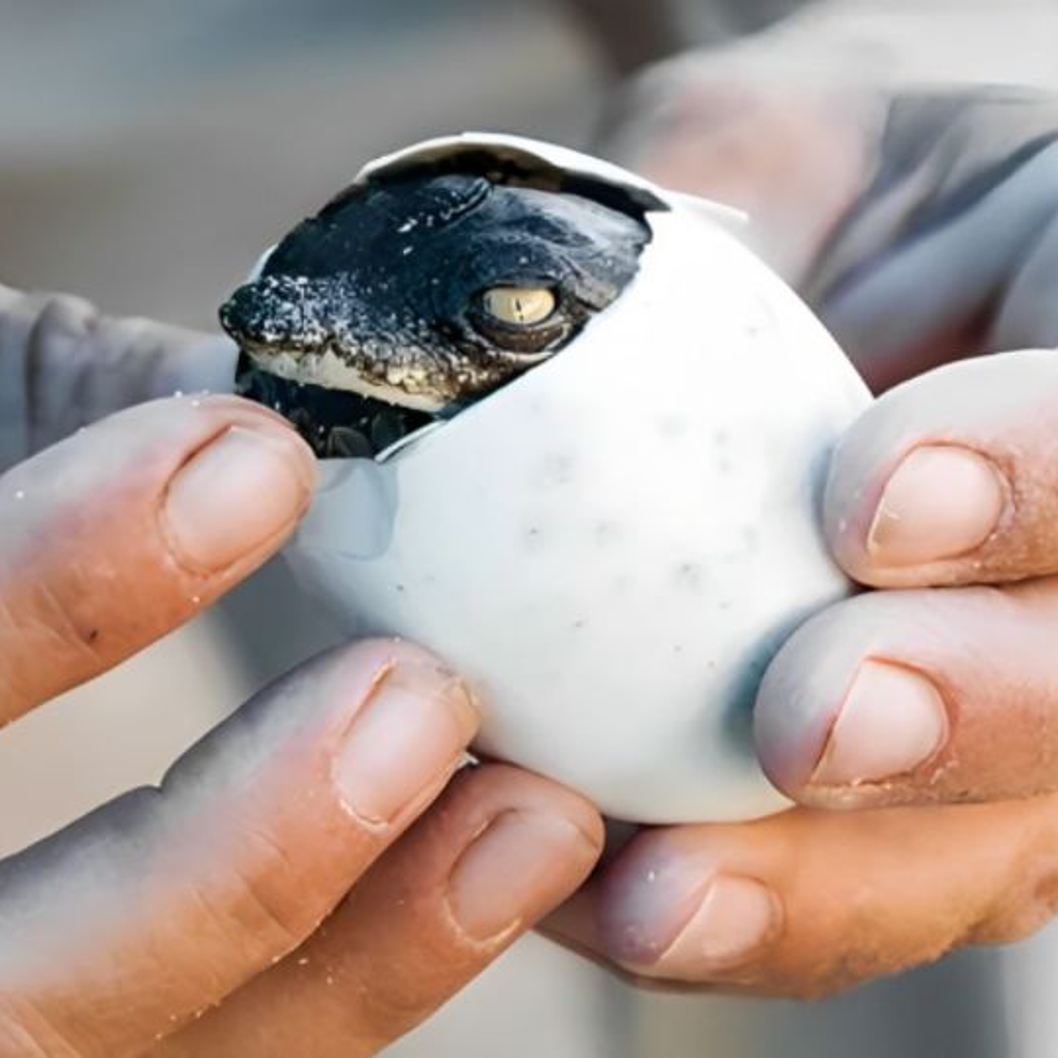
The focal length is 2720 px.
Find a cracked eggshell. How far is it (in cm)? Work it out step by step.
Position in the image: (614, 522)
Opposite edges: (537, 769), (708, 204)
Size in the image = √((708 - 537)² + (769 - 204)²) = 590 px
Actual size ≈ 5.0 cm
Distance = focal length × actual size / size in the image = 2720 × 5.0 / 590 = 23.1 cm
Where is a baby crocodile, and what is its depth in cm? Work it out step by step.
Position in the image: (422, 302)
Opposite edges: (241, 369), (641, 220)
Size in the image = √((641 - 241)² + (369 - 220)²) = 427 px
Actual size ≈ 3.6 cm
Distance = focal length × actual size / size in the image = 2720 × 3.6 / 427 = 22.9 cm
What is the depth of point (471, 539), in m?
0.228
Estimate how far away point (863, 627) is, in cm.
23.0
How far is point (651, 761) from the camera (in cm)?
24.2
